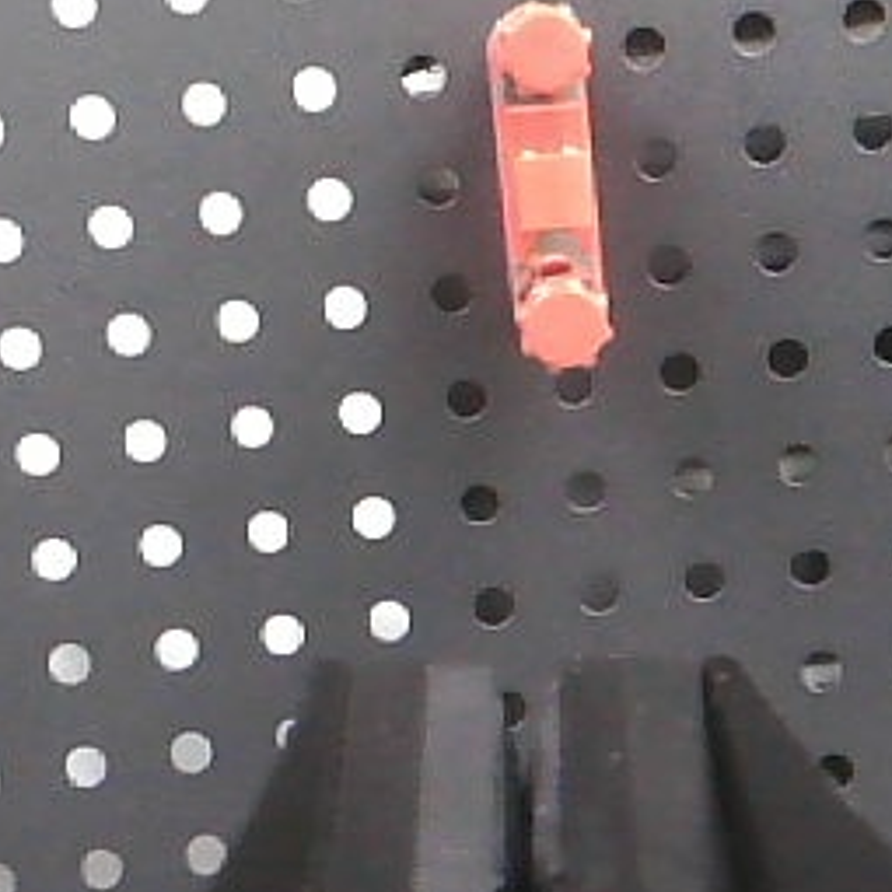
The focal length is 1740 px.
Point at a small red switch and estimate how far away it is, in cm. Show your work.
Position in the image: (550, 232)
Endpoints: (535, 1), (563, 367)
Size in pixels = sqrt((563 - 535)^2 + (367 - 1)^2) = 367 px
Real size ≈ 4.9 cm
Depth = focal length * real size / size in pixels = 1740 * 4.9 / 367 = 23.2 cm
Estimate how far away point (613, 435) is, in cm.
26.4
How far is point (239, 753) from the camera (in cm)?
26.7
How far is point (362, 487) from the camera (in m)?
0.26
